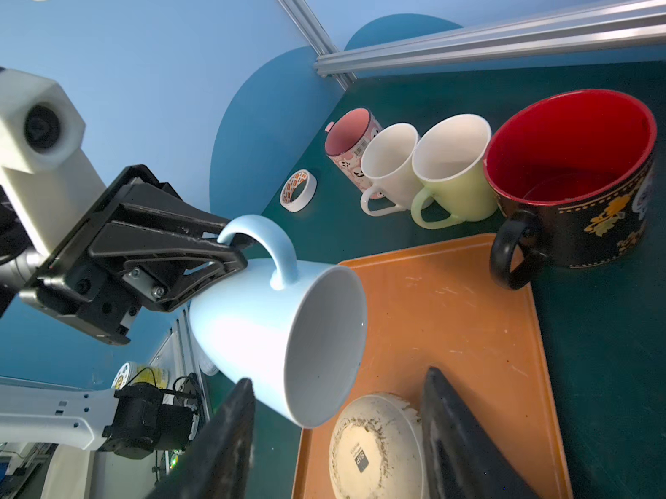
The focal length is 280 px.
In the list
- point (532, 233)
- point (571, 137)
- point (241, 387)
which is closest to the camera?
point (241, 387)

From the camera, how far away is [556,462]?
0.780 ft

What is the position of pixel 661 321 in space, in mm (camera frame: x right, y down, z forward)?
(253, 52, 234)

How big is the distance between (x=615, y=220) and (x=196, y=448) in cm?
29.0

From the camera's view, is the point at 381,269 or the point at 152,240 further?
the point at 381,269

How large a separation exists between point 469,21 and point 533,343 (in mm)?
421

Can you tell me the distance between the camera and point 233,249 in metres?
0.154

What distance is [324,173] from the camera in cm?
62.0

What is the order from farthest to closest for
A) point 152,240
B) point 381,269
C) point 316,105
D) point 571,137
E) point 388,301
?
point 316,105 > point 381,269 > point 388,301 > point 571,137 > point 152,240

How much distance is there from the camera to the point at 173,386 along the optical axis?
23.05 inches

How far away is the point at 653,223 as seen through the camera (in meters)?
0.257

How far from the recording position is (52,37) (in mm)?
449

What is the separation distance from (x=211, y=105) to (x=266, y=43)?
7.30 inches

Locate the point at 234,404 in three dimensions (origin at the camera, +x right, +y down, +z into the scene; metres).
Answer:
(-0.027, 0.040, 0.081)

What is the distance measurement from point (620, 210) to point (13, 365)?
1047mm

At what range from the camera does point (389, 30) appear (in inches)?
20.53

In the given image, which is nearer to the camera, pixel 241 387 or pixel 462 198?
pixel 241 387

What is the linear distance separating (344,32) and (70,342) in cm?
92.9

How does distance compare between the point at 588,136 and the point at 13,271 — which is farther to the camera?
the point at 588,136

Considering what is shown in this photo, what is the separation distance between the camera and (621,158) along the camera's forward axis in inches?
9.62

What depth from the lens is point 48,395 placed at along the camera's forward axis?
398 mm

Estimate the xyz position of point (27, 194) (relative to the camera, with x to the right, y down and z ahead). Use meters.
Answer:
(-0.147, -0.025, 0.130)

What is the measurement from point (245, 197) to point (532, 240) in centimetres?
64.0
